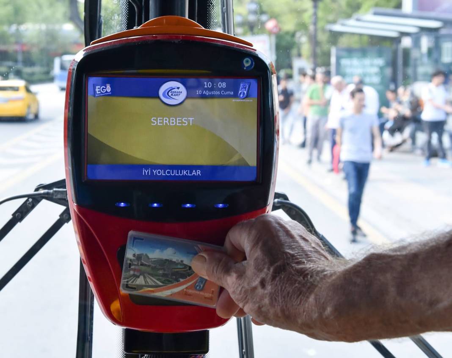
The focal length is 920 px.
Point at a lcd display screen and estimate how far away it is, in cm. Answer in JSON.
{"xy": [171, 128], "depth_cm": 83.3}
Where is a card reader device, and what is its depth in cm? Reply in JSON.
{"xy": [166, 154], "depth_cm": 84.0}
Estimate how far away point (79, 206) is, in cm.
85.0
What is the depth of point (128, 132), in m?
0.834
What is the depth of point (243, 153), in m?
0.846
